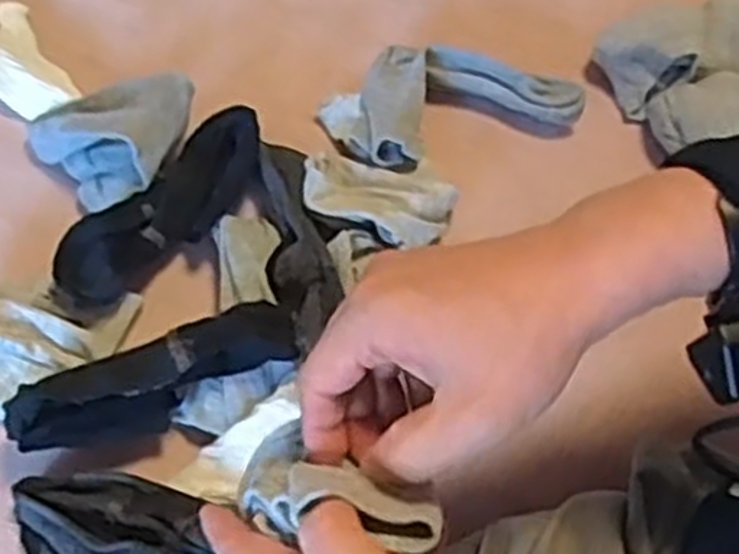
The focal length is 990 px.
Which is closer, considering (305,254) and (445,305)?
(445,305)

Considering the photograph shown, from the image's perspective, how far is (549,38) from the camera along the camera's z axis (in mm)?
738

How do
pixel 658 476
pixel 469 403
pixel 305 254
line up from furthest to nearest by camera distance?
pixel 305 254 > pixel 658 476 > pixel 469 403

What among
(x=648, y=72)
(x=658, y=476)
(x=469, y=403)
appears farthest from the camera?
(x=648, y=72)

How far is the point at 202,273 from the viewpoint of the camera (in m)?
0.642

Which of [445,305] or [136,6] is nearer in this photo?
[445,305]

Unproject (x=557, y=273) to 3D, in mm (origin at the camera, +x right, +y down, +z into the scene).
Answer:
(73, -2, 384)

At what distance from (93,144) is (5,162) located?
72mm

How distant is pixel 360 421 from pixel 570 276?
0.117 metres

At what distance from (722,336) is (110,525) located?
33.6 centimetres

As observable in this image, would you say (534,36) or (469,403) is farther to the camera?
(534,36)

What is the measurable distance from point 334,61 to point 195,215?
180 mm

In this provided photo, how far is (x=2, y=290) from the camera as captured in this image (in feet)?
1.981

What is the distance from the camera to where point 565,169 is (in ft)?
2.293

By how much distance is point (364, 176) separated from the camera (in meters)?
0.649

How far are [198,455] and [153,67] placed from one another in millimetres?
295

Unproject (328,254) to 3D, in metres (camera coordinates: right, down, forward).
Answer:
(-0.025, -0.015, 0.612)

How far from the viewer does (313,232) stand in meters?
0.624

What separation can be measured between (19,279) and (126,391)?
140mm

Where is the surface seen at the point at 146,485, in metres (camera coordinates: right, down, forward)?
(-0.125, 0.116, 0.568)

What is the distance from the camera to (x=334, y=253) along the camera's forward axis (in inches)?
24.62

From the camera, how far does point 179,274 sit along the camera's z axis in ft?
2.112

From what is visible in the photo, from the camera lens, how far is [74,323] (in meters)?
0.599
